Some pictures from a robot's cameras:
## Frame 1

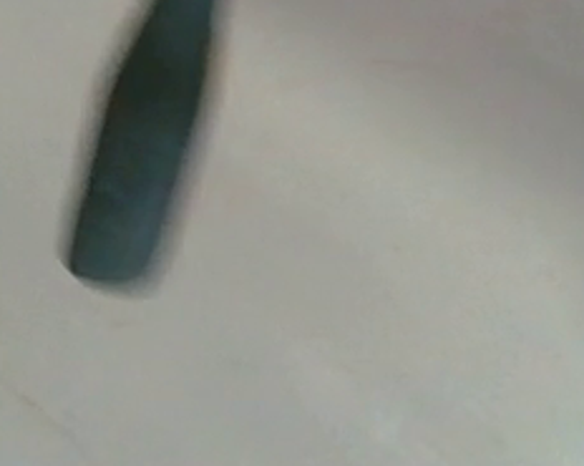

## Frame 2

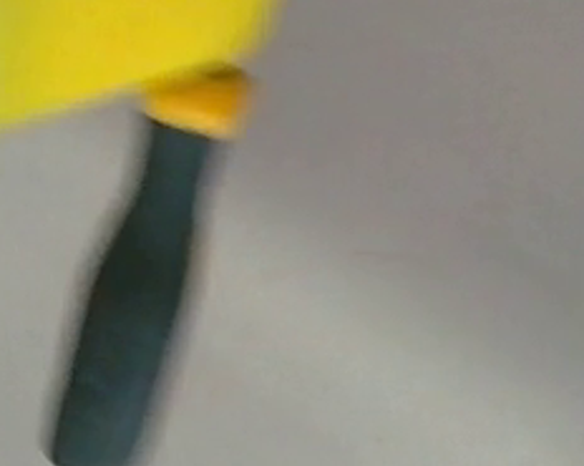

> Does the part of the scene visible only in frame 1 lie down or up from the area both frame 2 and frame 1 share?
Down
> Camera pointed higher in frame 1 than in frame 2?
No
